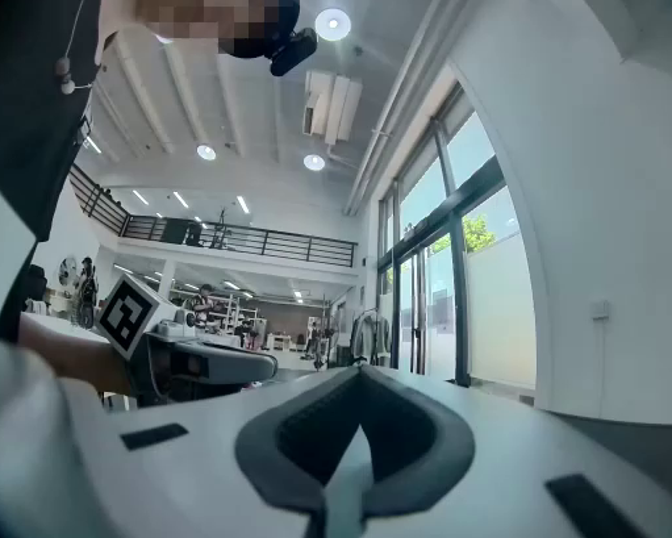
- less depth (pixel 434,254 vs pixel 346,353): pixel 434,254
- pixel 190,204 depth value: 4.7m
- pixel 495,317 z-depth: 1.4m
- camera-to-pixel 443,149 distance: 2.4m
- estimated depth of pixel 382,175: 4.0m
